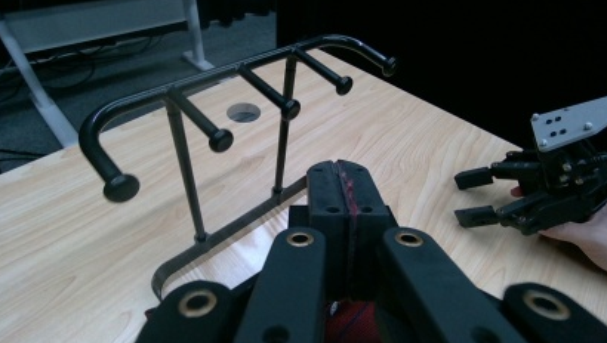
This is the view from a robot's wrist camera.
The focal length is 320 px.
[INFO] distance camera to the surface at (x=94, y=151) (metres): 0.134
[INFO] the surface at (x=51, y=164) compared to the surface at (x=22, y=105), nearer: surface at (x=51, y=164)
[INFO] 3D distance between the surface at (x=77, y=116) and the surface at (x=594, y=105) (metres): 1.626
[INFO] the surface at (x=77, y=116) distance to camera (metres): 1.350
